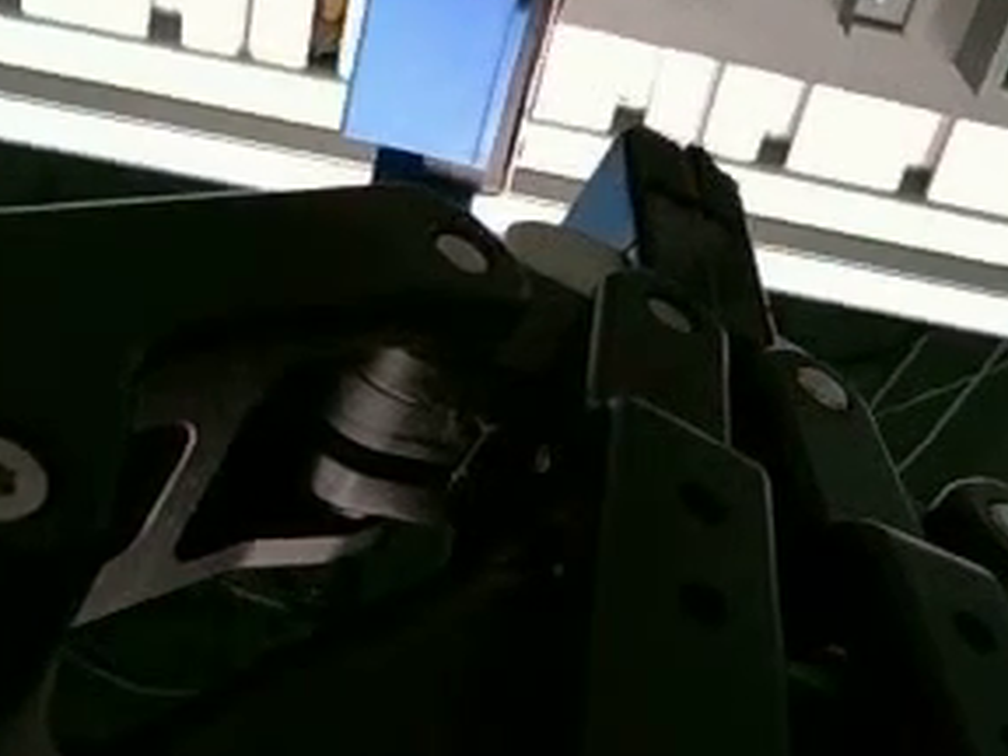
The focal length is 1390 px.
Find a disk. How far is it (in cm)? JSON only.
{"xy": [435, 61], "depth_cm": 18.3}
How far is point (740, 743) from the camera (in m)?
0.076
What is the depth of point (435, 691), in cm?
8.0
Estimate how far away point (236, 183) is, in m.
0.370
